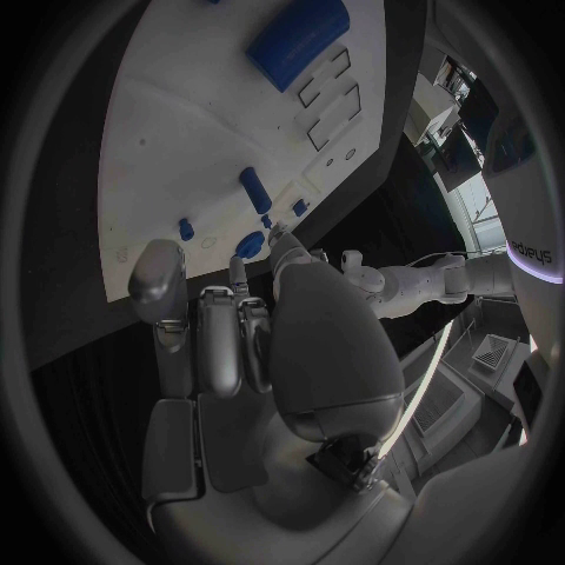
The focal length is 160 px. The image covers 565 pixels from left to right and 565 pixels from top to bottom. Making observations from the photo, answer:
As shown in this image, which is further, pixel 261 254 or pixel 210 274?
pixel 261 254

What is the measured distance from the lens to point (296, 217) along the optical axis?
13.76 inches

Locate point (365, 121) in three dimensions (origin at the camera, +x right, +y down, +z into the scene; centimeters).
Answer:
(12.8, -19.0, 16.6)

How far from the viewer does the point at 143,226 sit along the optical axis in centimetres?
10.5

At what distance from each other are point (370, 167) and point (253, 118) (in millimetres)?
386

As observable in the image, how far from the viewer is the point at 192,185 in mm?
113

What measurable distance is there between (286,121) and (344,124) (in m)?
0.073

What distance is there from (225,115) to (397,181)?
58.74 inches

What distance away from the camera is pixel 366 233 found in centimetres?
118.1

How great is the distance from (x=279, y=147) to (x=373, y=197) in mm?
1334

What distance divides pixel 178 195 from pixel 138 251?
0.077m

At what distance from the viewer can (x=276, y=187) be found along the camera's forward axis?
0.213m

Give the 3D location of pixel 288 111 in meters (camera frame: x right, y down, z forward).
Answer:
(0.010, -0.129, 0.116)

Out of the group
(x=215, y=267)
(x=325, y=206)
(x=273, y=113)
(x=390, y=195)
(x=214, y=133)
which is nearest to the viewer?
(x=214, y=133)

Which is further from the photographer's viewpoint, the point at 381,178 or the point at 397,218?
the point at 397,218

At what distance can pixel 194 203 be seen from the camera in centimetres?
13.0

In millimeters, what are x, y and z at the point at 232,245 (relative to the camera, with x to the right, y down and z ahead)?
(-84, -54, 278)

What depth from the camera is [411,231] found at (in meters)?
1.040

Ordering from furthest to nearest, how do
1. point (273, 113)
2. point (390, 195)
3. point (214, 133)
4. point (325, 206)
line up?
1. point (390, 195)
2. point (325, 206)
3. point (273, 113)
4. point (214, 133)

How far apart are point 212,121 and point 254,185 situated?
0.201 ft

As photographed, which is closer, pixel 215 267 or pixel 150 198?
pixel 150 198

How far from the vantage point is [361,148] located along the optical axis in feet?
0.754

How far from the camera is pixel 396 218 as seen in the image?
1079 mm
